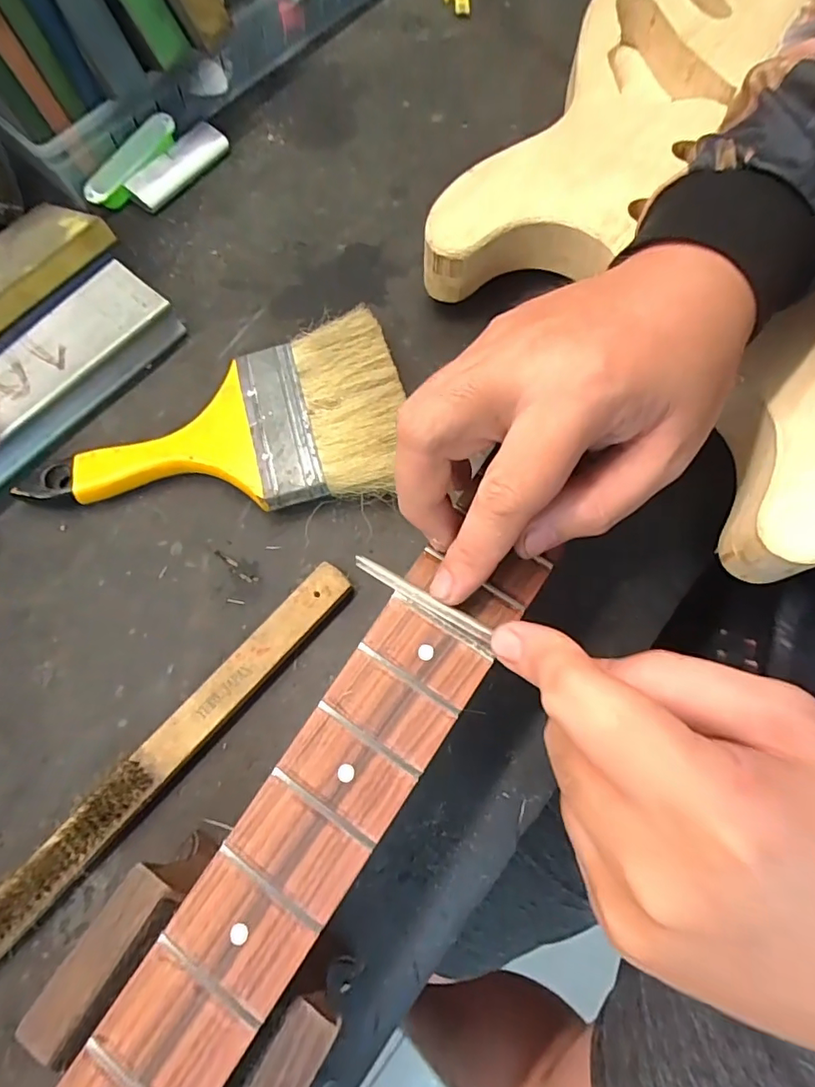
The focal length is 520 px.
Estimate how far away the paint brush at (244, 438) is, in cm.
29.9
